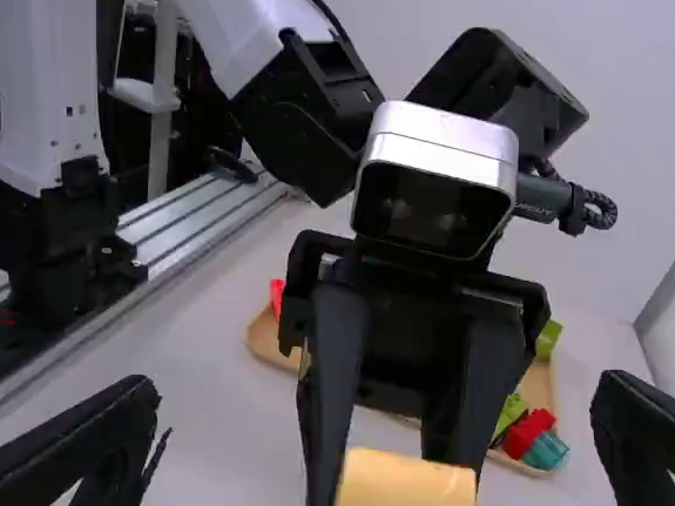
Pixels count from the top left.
what's the in-plane offset to the yellow block from the tool tip's line Left 0.0 cm, down 2.7 cm.
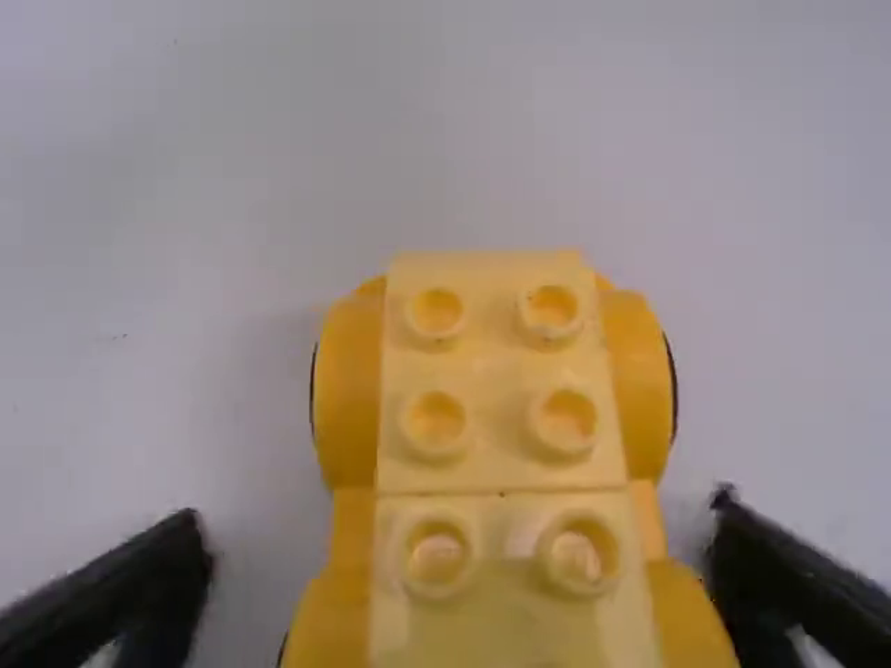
what's the in-plane offset to the pale yellow sloped plastic block near [499, 404] from the tool tip's line Right 0.5 cm, up 3.4 cm.
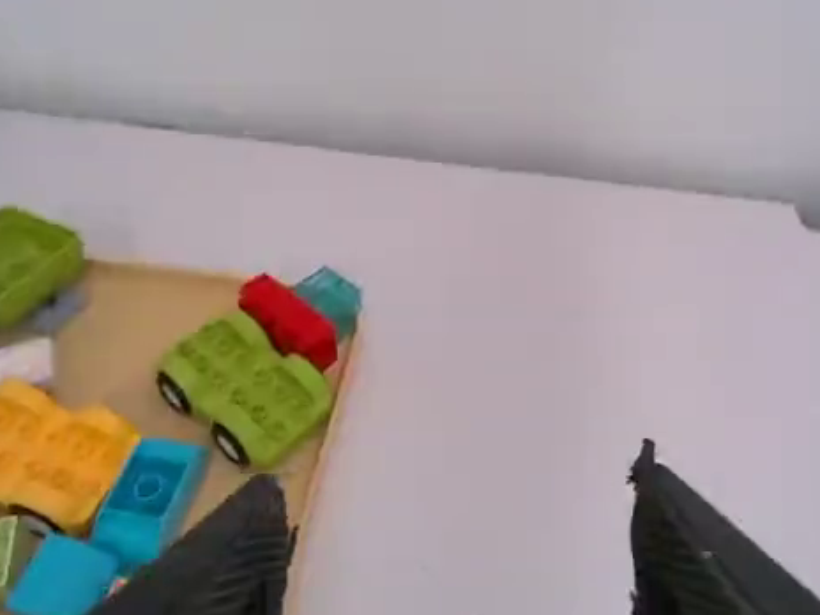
what's the in-plane offset to the blue brick near [66, 578] from the tool tip's line Left 17.0 cm, down 18.4 cm.
